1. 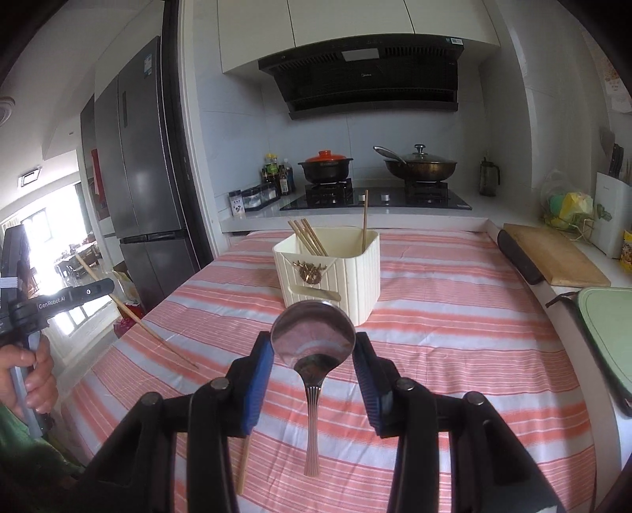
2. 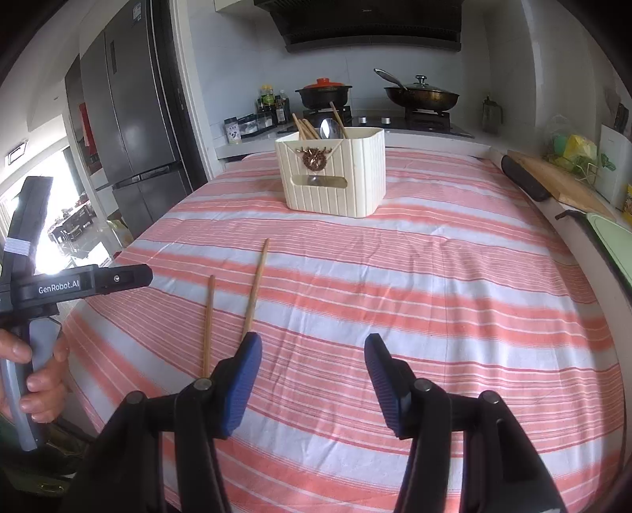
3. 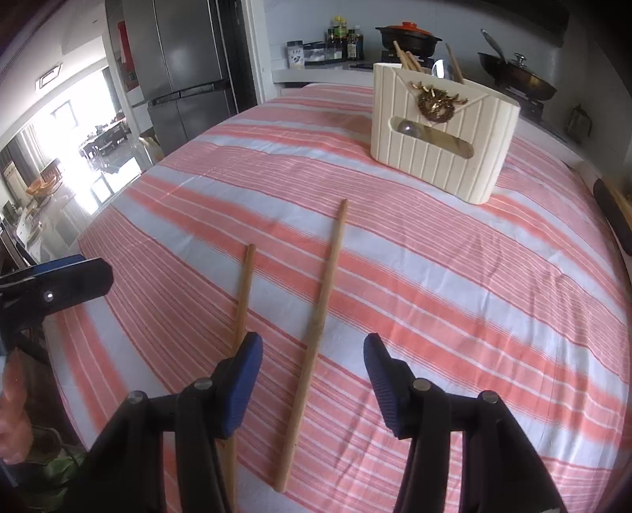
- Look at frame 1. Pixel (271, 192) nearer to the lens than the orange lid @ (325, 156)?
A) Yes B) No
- B
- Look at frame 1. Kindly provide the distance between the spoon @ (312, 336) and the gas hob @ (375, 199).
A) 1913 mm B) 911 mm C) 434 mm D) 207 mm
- B
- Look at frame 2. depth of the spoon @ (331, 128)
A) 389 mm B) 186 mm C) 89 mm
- A
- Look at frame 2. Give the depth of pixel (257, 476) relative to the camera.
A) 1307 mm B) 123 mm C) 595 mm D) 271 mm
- B
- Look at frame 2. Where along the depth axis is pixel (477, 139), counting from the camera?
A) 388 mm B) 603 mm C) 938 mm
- B
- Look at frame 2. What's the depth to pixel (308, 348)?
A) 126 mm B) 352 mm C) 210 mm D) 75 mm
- C
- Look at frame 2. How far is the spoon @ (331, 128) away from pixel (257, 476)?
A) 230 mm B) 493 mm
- B
